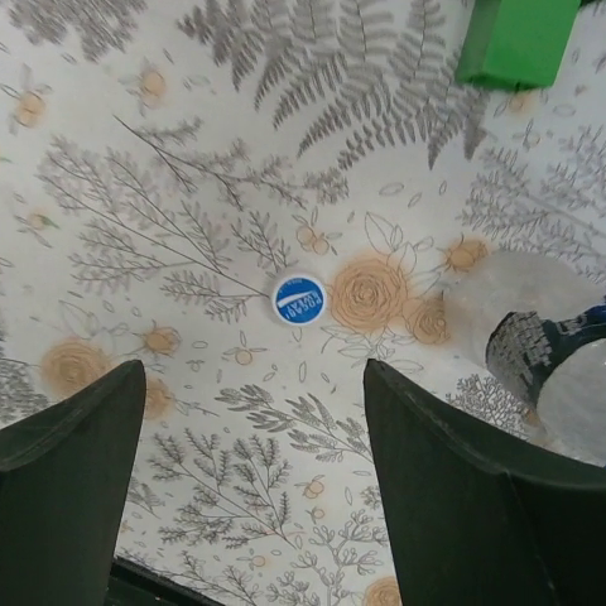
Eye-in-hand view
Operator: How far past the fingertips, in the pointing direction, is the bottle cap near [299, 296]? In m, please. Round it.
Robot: 0.09 m
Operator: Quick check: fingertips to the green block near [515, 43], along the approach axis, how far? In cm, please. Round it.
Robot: 13 cm
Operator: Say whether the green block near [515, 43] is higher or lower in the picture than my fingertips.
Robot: higher
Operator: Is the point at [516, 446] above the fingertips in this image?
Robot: no
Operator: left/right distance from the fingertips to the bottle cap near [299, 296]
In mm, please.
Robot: right 22 mm
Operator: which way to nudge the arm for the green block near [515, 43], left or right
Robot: right
